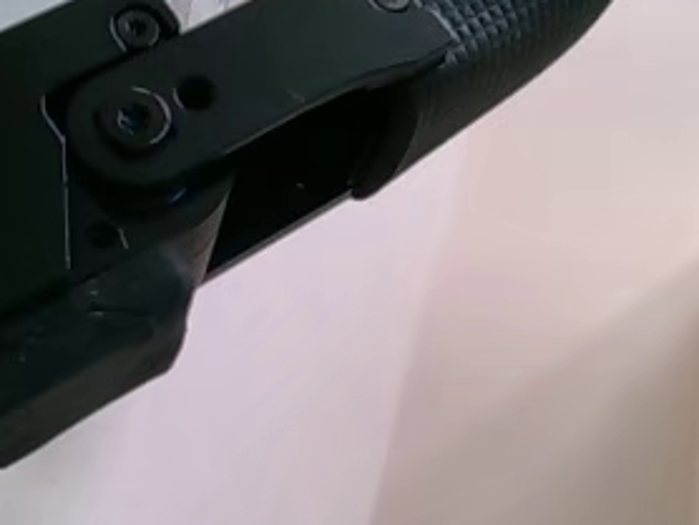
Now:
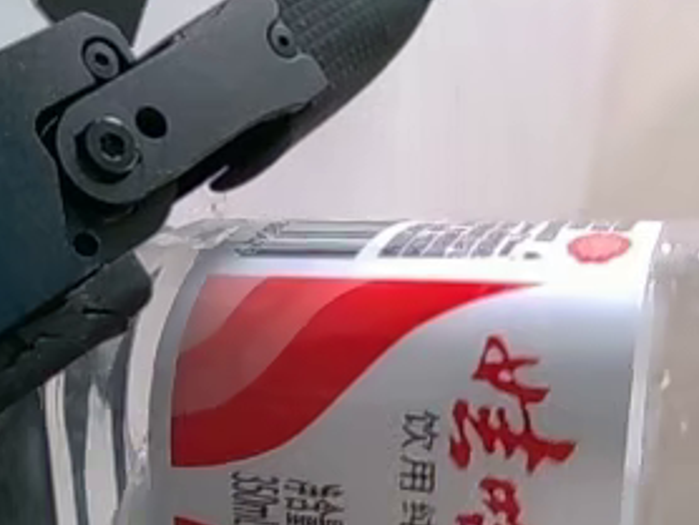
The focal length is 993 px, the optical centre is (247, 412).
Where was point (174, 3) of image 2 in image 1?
out of view
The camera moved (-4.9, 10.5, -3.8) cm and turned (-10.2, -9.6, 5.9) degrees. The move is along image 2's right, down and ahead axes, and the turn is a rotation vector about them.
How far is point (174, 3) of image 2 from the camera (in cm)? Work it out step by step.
In image 1: out of view, so can't triangulate
Depth by eye ~ 21.9 cm
